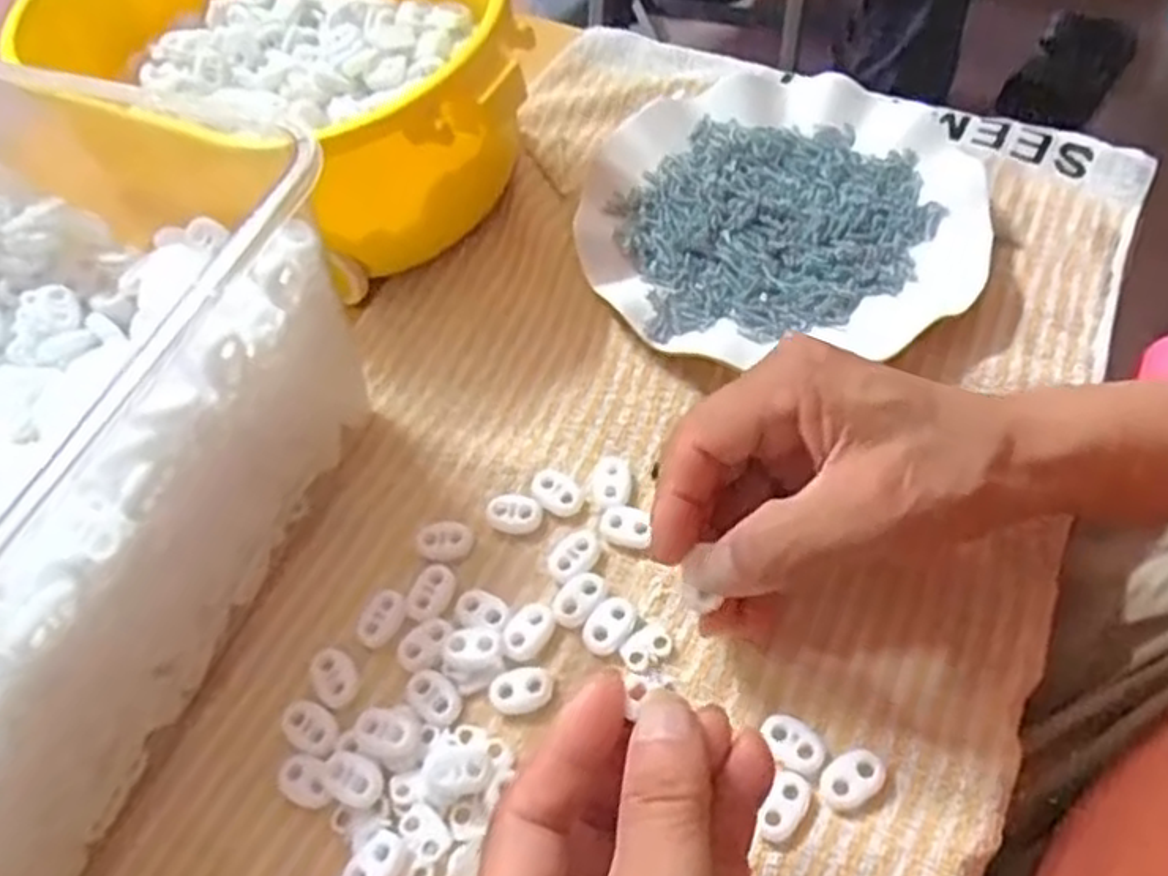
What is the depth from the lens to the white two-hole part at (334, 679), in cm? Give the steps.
Opposite edges: (333, 647), (333, 711)
True size across the view ≈ 2.3 cm
Apparent size = 711 - 647 = 64 px
Focal length ≈ 950 px
Depth = focal length · true size / apparent size = 950 · 2.3 / 64 = 34.1 cm
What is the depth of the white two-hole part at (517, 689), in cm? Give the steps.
Opposite edges: (488, 691), (554, 691)
True size across the view ≈ 2.4 cm
Apparent size = 554 - 488 = 66 px
Depth = focal length · true size / apparent size = 950 · 2.4 / 66 = 34.5 cm
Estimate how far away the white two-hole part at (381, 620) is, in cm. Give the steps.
Opposite edges: (399, 592), (364, 647)
True size across the view ≈ 2.5 cm
Apparent size = √((399 - 364)² + (647 - 592)²) = 65 px
Depth = focal length · true size / apparent size = 950 · 2.5 / 65 = 36.5 cm
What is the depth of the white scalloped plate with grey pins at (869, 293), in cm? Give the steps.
Opposite edges: (574, 225), (993, 225)
True size across the view ≈ 19.7 cm
Apparent size = 993 - 574 = 419 px
Depth = focal length · true size / apparent size = 950 · 19.7 / 419 = 44.7 cm
